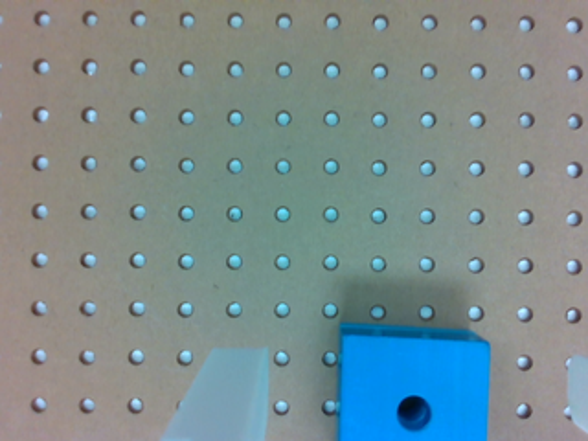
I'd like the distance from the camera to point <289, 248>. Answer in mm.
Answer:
289
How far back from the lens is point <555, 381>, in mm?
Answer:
290
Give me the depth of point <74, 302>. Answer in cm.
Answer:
29
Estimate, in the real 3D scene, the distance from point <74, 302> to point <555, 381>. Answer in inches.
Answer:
10
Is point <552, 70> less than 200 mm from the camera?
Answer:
No
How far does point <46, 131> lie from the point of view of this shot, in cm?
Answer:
29
